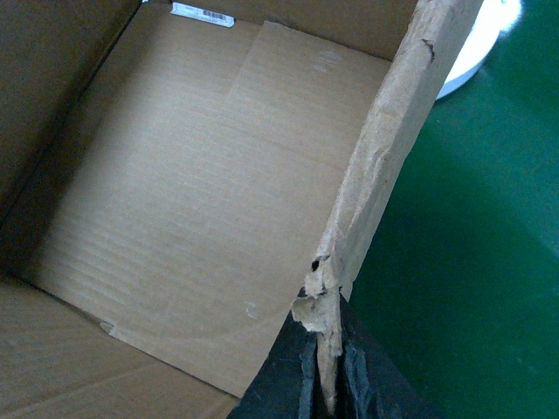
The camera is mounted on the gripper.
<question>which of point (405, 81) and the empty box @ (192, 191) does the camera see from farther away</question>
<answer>I'd go with the empty box @ (192, 191).</answer>
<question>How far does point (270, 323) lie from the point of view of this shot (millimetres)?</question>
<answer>Its depth is about 260 millimetres.</answer>
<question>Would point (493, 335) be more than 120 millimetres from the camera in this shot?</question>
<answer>yep</answer>
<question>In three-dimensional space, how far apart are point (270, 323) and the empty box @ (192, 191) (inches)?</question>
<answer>I'd say 4.9 inches.</answer>
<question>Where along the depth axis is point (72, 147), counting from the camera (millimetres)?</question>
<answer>Maybe 317 millimetres.</answer>
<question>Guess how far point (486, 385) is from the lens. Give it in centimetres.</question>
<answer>It's roughly 25.9 centimetres from the lens.</answer>
